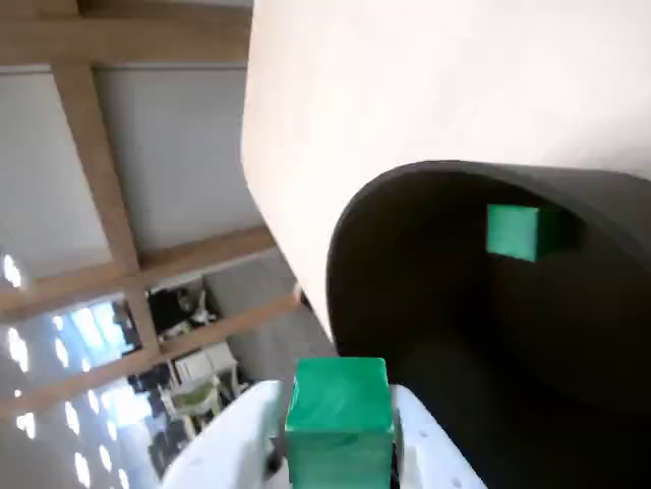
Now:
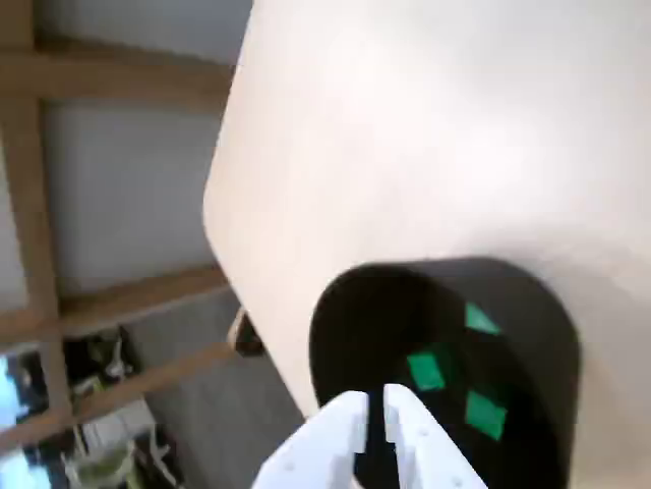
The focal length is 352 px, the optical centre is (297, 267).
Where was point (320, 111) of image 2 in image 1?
out of view
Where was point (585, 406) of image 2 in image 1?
out of view
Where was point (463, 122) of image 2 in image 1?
out of view
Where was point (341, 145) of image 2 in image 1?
out of view
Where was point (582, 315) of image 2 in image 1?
out of view
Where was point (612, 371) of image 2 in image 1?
out of view
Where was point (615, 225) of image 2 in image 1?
out of view
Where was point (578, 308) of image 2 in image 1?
out of view
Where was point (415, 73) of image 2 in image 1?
out of view
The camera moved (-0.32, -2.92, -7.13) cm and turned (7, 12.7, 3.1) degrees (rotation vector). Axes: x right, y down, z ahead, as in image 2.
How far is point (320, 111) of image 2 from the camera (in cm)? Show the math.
In image 1: out of view, so can't triangulate
Estimated depth: about 27.3 cm
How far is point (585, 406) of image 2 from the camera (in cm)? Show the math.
In image 1: out of view, so can't triangulate
Estimated depth: about 19.3 cm
